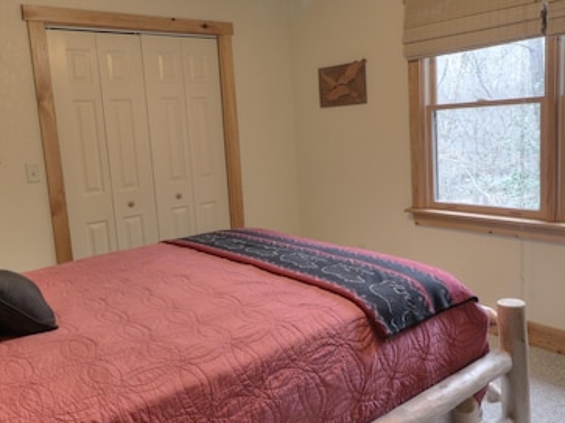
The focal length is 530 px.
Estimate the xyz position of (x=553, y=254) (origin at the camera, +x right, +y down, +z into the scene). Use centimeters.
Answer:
(151, 24, 289)

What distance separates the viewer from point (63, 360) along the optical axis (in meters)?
1.36

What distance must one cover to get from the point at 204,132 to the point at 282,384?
9.19ft

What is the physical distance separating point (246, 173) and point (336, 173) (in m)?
0.71

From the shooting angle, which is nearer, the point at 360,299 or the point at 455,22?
the point at 360,299

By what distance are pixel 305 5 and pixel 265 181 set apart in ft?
4.60

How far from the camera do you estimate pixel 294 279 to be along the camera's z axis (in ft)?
6.26

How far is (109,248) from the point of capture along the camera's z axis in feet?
11.6

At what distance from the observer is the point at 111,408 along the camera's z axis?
1.15 metres

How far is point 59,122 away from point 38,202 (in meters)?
0.52

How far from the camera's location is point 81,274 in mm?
2215

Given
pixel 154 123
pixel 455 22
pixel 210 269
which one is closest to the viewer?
pixel 210 269

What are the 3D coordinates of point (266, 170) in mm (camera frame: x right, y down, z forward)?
(-123, -334, 4244)

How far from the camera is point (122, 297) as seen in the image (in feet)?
6.07

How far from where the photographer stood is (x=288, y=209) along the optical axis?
442 cm

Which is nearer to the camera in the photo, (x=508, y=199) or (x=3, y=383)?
(x=3, y=383)

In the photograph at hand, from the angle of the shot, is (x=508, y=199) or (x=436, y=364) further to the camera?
(x=508, y=199)

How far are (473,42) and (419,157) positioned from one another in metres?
0.80

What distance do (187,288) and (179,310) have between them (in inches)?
9.0

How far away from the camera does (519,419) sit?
195 cm

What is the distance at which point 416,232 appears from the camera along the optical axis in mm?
3586

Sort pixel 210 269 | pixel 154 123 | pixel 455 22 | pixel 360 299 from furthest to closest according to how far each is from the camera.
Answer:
pixel 154 123
pixel 455 22
pixel 210 269
pixel 360 299

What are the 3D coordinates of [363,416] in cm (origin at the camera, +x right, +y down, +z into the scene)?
(23, 59, 151)
